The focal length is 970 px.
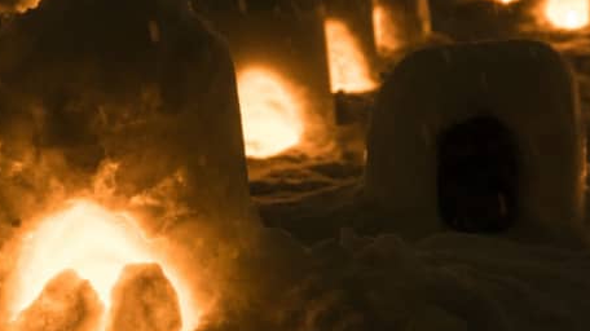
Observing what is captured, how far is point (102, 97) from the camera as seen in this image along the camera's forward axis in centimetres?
392

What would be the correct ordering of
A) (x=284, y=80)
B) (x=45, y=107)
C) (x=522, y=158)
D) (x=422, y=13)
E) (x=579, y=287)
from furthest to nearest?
(x=422, y=13) → (x=284, y=80) → (x=522, y=158) → (x=579, y=287) → (x=45, y=107)

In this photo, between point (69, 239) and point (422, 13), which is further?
point (422, 13)

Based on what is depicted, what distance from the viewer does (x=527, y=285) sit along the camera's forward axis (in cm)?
479

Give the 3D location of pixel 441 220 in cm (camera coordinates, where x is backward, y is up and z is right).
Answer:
(-767, -43, 116)

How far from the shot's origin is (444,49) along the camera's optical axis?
7.73 metres

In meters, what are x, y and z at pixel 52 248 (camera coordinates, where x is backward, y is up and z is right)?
(-4.13, -0.36, -1.03)

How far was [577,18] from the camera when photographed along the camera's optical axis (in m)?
17.1

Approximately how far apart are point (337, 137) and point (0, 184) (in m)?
7.13

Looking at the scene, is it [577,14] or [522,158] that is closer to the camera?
[522,158]

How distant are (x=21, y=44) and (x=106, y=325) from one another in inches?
47.4

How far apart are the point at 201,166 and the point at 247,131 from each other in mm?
6606

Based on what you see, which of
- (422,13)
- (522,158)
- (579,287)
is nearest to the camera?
(579,287)

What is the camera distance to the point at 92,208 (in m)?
4.03

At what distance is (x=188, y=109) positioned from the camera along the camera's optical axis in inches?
160

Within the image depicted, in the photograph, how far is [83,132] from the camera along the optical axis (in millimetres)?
3915

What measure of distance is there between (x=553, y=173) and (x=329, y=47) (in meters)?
6.13

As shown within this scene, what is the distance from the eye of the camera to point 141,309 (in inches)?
153

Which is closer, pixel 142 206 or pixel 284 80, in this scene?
pixel 142 206

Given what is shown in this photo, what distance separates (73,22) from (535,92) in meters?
4.40

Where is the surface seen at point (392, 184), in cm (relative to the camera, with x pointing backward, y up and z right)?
(-776, -15, 78)

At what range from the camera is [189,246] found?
415 cm

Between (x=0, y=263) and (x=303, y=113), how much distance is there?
6.91 meters
